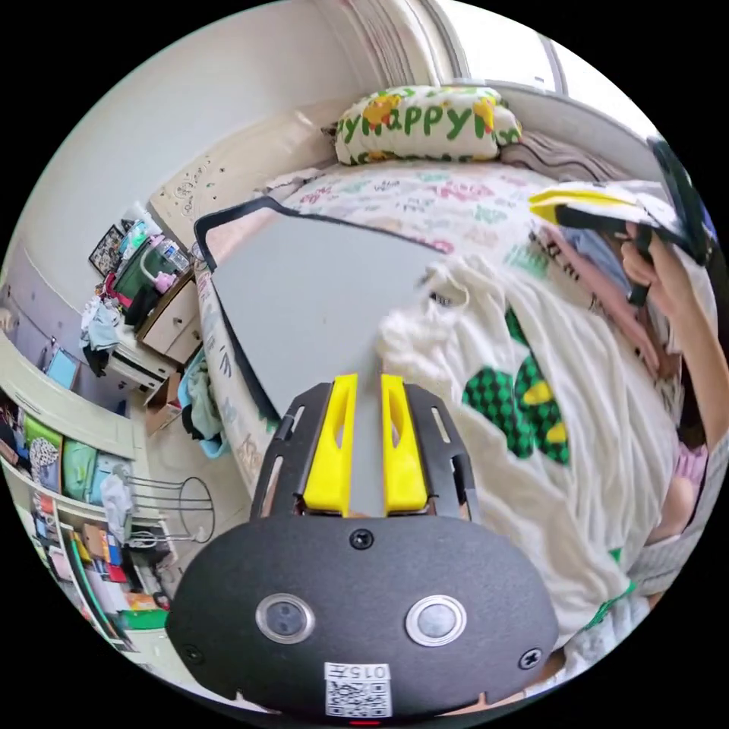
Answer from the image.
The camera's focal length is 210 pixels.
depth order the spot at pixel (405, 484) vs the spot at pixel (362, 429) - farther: The spot at pixel (362, 429).
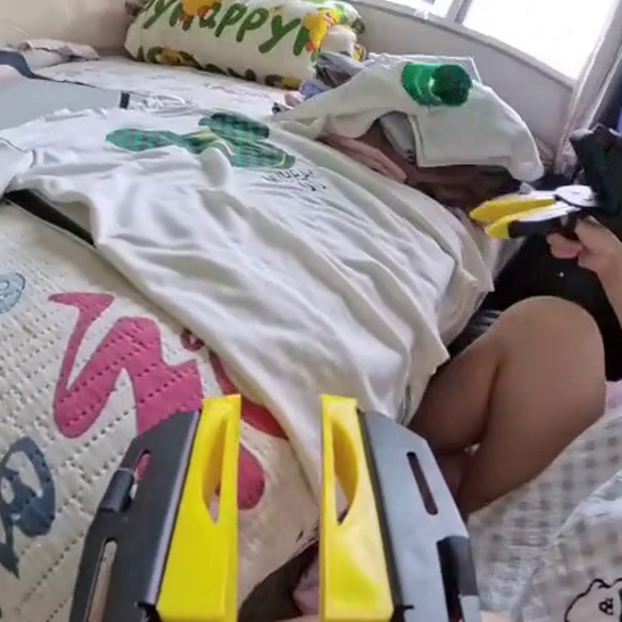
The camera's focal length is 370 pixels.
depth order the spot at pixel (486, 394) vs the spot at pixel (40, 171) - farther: The spot at pixel (486, 394).
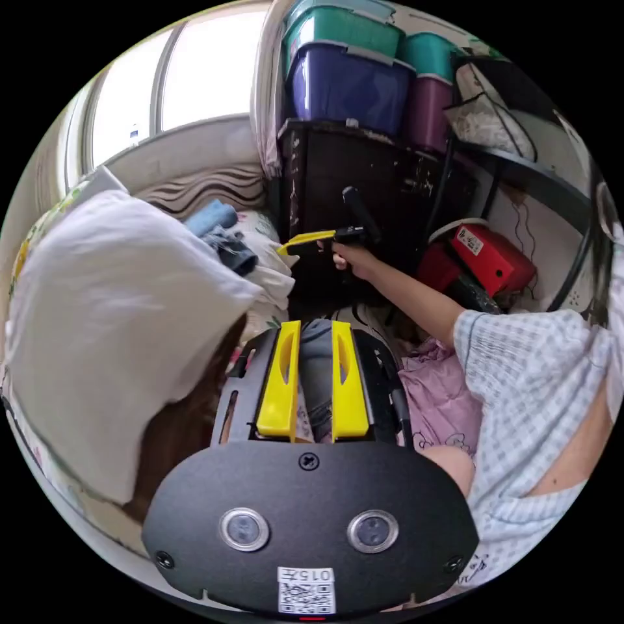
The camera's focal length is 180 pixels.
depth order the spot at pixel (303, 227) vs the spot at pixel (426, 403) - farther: The spot at pixel (303, 227).
